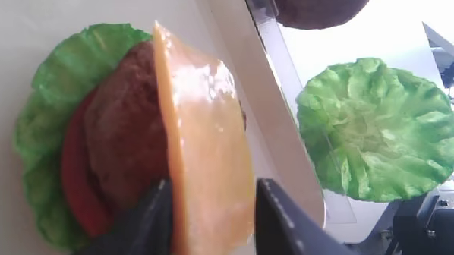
**Question:** how to center the jaws on the cheese at pixel 200,139? left or right, up or down, how much
Answer in cm. No need to be exact.
**Answer:** 0 centimetres to the left and 2 centimetres up

**Question:** What's the camera's distance to the cheese at pixel 200,139, in cm? No need to be exact.
**Answer:** around 12 centimetres

